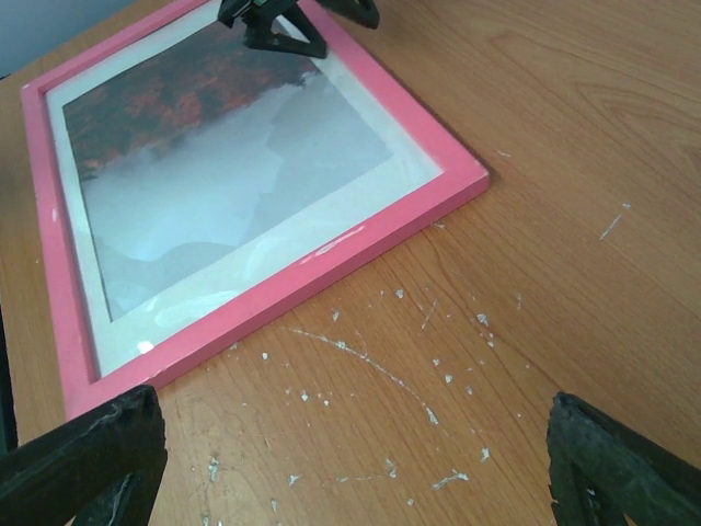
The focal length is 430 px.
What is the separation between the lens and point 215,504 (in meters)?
0.257

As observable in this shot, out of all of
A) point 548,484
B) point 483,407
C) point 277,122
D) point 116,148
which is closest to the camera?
point 548,484

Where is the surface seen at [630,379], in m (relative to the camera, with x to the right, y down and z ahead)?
(0.156, 0.066, 0.236)

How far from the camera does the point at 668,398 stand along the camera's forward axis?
22.8 cm

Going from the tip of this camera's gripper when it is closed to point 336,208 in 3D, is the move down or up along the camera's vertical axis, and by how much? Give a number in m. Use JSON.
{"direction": "up", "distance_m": 0.072}

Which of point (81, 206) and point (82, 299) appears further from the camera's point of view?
point (81, 206)

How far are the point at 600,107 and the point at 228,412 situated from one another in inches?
13.76

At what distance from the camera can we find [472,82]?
1.196 feet

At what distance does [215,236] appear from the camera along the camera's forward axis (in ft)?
1.126

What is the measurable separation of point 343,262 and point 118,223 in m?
0.218

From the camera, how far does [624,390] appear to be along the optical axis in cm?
23.4

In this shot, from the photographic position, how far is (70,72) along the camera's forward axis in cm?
50.0

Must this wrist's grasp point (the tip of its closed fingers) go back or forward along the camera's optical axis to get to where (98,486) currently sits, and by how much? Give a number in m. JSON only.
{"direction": "back", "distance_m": 0.020}

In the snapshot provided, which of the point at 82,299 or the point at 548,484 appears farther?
the point at 82,299

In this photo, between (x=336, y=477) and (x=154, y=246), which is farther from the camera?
(x=154, y=246)

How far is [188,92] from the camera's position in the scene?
437 millimetres

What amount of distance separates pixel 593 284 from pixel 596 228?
0.041m

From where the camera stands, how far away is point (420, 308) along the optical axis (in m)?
0.283

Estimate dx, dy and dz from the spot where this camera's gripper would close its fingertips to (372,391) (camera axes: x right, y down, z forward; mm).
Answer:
(13, 48, 170)

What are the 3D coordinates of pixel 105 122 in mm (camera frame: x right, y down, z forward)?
(-257, -146, 447)

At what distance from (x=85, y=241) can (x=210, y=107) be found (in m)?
0.169

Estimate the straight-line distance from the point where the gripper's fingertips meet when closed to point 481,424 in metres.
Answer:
0.176

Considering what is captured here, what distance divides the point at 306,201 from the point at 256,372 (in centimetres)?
13.4

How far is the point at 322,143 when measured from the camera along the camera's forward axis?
0.362 metres

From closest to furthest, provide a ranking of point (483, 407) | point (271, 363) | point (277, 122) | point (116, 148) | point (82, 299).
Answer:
1. point (483, 407)
2. point (271, 363)
3. point (82, 299)
4. point (277, 122)
5. point (116, 148)

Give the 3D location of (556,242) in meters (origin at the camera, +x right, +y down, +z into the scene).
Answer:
(0.137, -0.012, 0.282)

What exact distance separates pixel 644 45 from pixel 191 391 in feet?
1.438
